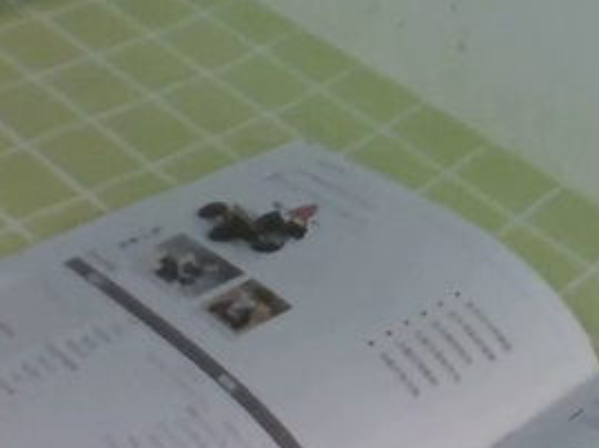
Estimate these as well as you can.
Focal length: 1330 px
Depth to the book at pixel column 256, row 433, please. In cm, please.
51cm
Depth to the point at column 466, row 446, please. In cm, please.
52cm
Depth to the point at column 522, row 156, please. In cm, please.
69cm
